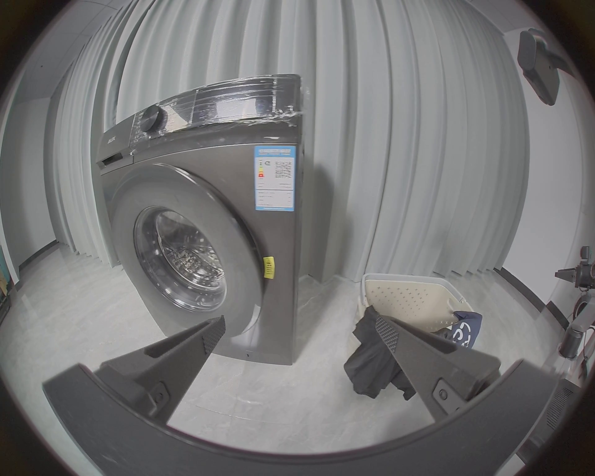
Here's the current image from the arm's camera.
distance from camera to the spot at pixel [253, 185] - 26.0 centimeters.
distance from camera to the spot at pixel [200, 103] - 20.1 centimeters.
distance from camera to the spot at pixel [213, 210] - 23.8 centimeters.
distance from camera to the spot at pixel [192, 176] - 22.5 centimeters.
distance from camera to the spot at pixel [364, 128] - 69.0 centimeters.
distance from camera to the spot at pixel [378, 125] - 63.7 centimeters.
